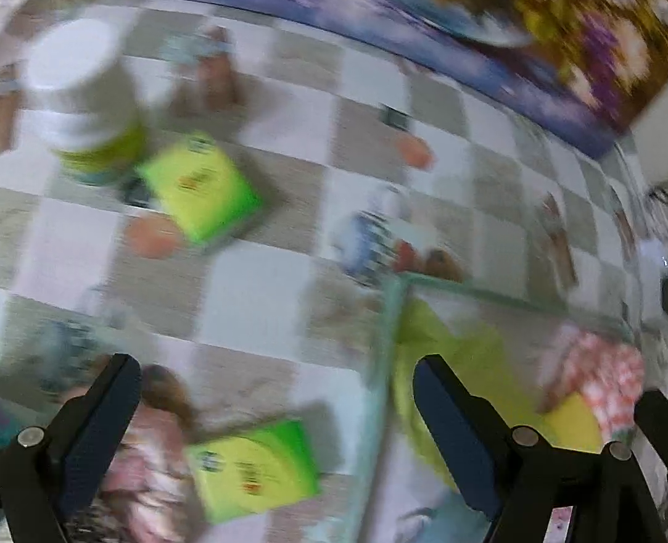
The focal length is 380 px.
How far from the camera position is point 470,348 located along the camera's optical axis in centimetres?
25.5

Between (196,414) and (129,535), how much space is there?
3.26 inches

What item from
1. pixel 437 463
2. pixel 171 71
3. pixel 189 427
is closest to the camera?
pixel 189 427

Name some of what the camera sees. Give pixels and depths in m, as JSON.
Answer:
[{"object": "white bottle", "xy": [79, 104], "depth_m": 0.126}, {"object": "pink scrunchie", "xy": [147, 480], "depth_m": 0.159}, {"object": "tray", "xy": [375, 388], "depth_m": 0.207}, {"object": "green tissue pack", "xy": [252, 468], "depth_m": 0.175}]

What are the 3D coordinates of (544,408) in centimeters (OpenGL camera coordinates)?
(18.2, -11.4, -26.9)

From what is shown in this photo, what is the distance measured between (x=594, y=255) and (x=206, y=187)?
1.253 ft

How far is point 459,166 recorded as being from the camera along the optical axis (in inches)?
11.69

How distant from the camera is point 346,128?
0.270 metres

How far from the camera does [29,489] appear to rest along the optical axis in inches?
1.69

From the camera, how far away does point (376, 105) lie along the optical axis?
28.6 cm

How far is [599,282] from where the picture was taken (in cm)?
33.1

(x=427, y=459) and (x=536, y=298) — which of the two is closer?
(x=427, y=459)

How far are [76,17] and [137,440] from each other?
34.6 cm

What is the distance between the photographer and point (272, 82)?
0.859ft

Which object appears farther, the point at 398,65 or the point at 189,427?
the point at 398,65

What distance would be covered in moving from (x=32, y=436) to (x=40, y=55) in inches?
6.29

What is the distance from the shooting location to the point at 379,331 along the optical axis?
0.239 m

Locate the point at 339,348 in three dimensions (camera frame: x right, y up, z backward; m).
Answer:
(0.004, -0.048, -0.230)
